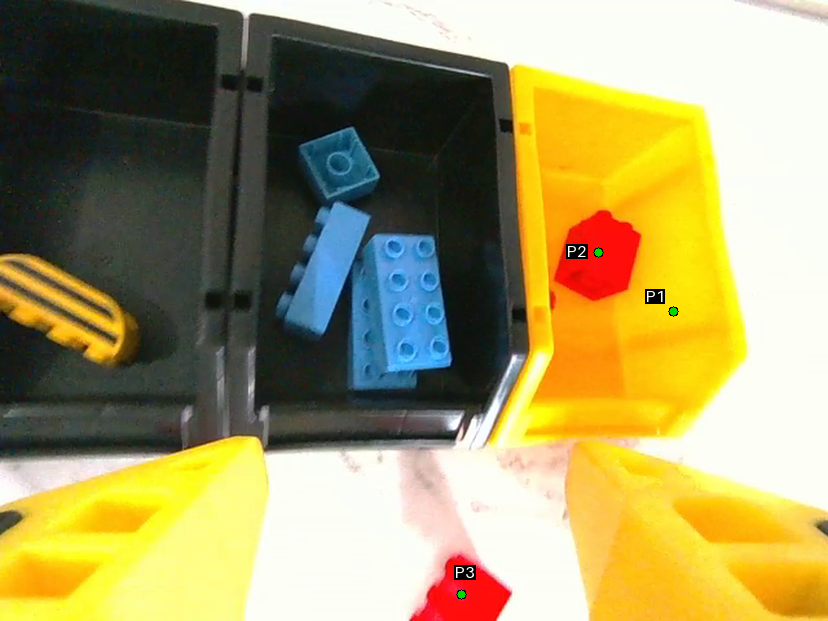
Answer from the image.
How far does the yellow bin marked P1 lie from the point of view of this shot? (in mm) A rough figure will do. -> 280 mm
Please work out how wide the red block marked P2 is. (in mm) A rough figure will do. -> 42 mm
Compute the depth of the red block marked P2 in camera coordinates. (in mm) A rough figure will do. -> 291 mm
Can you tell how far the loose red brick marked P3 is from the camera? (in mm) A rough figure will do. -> 233 mm
